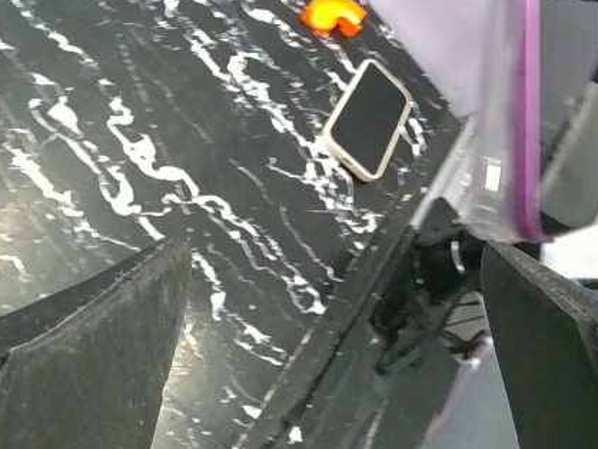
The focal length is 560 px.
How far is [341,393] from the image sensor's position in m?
0.48

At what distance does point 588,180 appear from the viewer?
0.20m

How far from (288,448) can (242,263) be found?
0.14 metres

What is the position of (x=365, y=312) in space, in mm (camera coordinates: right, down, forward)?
(62, 81, 523)

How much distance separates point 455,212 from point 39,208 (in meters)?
0.44

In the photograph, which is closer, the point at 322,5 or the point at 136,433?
the point at 136,433

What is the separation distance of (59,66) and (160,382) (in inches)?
14.01

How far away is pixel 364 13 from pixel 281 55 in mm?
148

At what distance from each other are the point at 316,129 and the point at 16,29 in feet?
0.89

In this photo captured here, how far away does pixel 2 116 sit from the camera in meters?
0.39

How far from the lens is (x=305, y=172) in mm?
532

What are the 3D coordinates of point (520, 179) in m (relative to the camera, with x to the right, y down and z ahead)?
(0.067, -0.014, 0.165)

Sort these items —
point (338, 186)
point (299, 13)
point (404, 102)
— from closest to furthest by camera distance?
point (338, 186)
point (299, 13)
point (404, 102)

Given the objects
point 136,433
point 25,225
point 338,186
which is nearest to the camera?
point 136,433

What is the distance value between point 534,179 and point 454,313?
44.1cm

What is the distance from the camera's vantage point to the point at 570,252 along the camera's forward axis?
1.480 ft

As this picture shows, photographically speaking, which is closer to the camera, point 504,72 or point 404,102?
point 504,72

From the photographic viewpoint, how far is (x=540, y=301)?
0.11 m

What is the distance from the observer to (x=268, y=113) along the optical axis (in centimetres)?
52.8

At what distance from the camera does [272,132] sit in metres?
0.52

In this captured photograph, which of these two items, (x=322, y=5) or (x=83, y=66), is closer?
(x=83, y=66)

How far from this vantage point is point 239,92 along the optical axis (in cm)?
51.5

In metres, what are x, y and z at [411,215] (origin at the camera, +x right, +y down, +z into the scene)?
(0.123, -0.011, 0.608)
